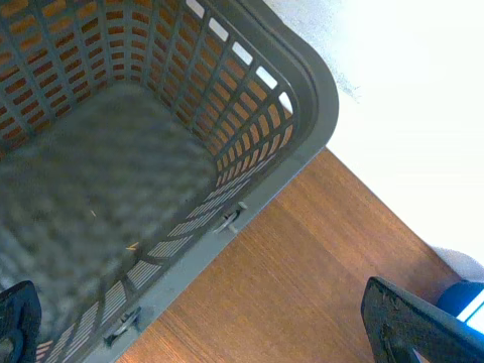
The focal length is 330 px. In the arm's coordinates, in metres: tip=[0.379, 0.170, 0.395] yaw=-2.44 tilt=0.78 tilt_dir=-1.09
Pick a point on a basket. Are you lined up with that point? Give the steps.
Basket: at (13, 75)
Spot straight below the gripper: (160, 289)
Error right in the image ~ -0.159 m
Error up in the image ~ 0.216 m
Image right, in the arm's axes = (cos(yaw), sin(yaw)) = (cos(-2.44), sin(-2.44)) = (-0.764, -0.645)
Image up, in the arm's axes = (-sin(yaw), cos(yaw)) = (0.645, -0.764)
Move = error right * image right + error up * image up = -0.159 * (-0.764, -0.645) + 0.216 * (0.645, -0.764) = (0.261, -0.062) m
Target = tip + move = (0.379, 0.170) + (0.261, -0.062) = (0.640, 0.108) m
Length of the move = sqrt(0.261**2 + (-0.062)**2) = 0.268 m
Lined up (within 0.02 m)? 0.268 >= 0.02, so no
